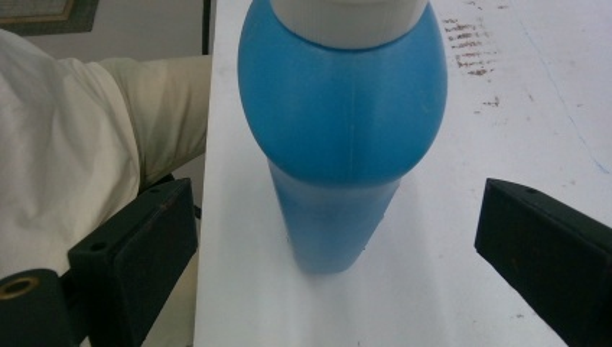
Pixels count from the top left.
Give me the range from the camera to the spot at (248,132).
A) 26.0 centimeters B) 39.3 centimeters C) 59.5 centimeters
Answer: A
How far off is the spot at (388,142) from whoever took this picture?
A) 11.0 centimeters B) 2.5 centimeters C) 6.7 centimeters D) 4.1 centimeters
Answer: C
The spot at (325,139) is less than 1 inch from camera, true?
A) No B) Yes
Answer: A
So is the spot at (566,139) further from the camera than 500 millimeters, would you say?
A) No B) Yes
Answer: A
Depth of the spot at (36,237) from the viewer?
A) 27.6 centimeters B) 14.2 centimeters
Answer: A
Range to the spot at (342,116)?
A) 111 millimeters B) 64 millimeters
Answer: B
